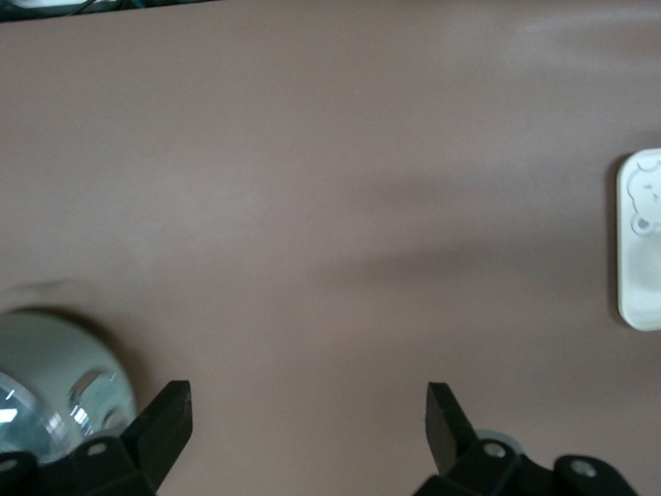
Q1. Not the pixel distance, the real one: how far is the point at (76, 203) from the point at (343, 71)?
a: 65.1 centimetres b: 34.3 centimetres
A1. b

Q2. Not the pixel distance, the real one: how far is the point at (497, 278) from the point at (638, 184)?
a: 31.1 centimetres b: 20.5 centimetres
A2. b

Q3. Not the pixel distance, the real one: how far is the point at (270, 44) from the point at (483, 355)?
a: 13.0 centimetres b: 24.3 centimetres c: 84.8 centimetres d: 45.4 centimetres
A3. d

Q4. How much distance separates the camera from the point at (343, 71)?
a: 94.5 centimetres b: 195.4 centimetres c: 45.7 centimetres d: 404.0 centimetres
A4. c

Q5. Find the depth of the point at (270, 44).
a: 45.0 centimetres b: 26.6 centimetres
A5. a

